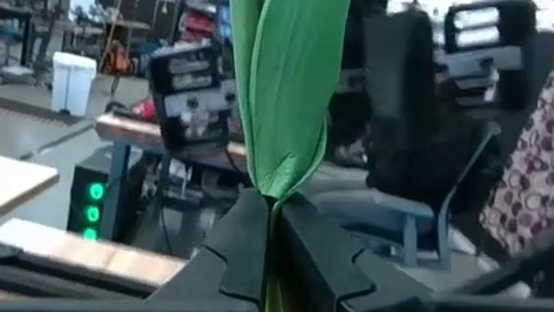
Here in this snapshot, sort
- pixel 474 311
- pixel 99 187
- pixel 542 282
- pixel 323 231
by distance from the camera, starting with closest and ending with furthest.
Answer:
pixel 474 311 < pixel 323 231 < pixel 542 282 < pixel 99 187

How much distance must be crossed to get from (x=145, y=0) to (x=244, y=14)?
5.447 meters

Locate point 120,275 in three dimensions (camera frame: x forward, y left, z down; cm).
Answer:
(61.9, 22.3, 17.0)

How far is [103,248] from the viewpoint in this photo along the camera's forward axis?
69.2 centimetres

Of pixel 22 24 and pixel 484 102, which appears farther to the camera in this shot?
pixel 22 24

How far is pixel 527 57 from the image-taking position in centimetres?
22.1

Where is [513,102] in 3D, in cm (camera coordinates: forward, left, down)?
(22.5, -11.3, -2.6)

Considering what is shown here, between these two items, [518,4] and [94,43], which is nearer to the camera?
[518,4]

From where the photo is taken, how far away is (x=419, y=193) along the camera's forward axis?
77.89 inches

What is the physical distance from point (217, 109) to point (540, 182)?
3.294 m

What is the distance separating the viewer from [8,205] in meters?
0.777

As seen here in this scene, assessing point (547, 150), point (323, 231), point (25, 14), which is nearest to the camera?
point (323, 231)

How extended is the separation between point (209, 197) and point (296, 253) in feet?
8.428

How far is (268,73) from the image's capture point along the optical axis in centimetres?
9.6

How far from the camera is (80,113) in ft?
14.307

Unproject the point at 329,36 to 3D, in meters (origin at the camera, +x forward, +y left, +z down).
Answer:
(0.099, -0.011, -0.026)

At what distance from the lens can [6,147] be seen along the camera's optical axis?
10.361 ft

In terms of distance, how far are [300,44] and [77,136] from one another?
4.124 meters

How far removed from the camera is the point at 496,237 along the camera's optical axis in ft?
11.095

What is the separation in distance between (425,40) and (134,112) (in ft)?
5.302

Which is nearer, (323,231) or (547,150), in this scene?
(323,231)

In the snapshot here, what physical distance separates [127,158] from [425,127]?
1.512 metres

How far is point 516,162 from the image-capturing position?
3.344 m
